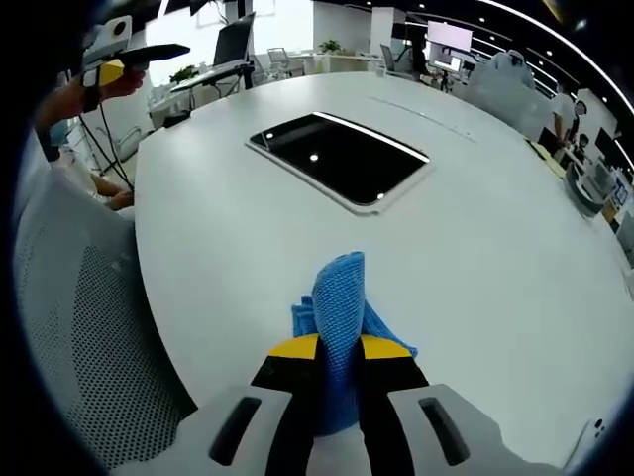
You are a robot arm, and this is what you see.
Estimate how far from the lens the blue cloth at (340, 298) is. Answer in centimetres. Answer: Around 10.7 cm.
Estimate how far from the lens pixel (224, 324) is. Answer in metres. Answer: Around 0.128 m.
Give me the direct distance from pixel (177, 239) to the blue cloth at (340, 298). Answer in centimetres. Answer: Around 17.7 cm.
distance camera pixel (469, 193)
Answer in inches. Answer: Around 8.6 in.
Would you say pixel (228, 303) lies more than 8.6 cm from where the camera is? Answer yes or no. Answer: Yes.
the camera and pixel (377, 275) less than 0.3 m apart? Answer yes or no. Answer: Yes.
